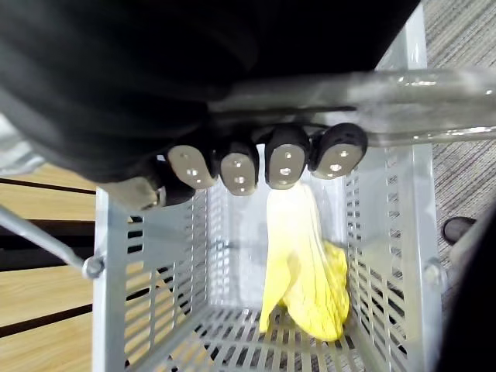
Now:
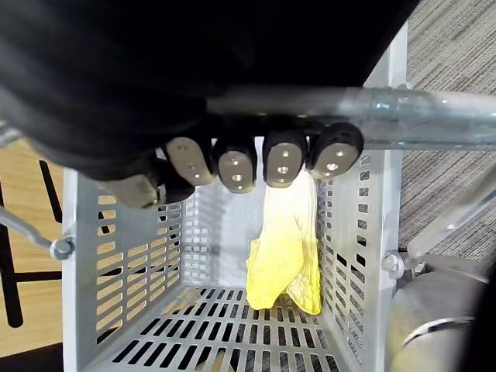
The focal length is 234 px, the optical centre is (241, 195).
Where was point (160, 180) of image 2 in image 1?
on the gripper
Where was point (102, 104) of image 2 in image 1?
on the gripper
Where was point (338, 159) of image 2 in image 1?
on the gripper
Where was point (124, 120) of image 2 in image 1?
on the gripper
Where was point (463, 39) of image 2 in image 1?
out of view
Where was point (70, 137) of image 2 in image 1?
on the gripper
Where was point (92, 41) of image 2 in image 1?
on the gripper
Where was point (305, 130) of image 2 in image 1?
on the gripper
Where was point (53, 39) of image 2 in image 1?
on the gripper
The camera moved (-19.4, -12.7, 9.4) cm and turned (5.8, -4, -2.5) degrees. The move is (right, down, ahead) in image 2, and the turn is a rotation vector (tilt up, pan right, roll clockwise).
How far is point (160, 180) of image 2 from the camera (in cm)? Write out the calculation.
Same point in image 1: it moves with the camera, so can't triangulate
Estimated depth ≈ 8.6 cm
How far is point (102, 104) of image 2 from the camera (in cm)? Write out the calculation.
Same point in image 1: it moves with the camera, so can't triangulate
Estimated depth ≈ 5.1 cm
